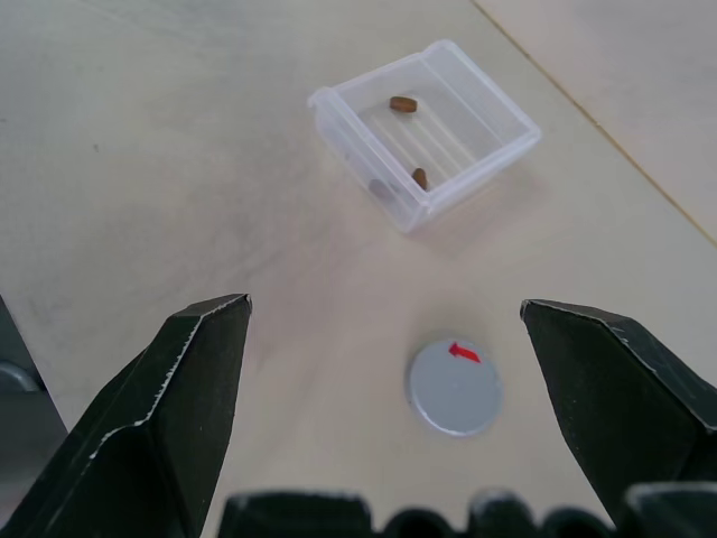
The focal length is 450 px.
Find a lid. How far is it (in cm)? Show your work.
Position in the image: (454, 386)
Endpoints: (419, 351), (490, 422)
Span in pixels = √((490 − 419)² + (422 − 351)²) = 100 px
Real span ≈ 4.9 cm
Distance = focal length × real span ÷ span in pixels = 450 × 4.9 ÷ 100 = 22.1 cm
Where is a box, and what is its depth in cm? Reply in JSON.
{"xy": [431, 129], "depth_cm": 30.7}
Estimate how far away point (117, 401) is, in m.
0.060
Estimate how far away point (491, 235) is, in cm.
27.9
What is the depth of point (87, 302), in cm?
21.4
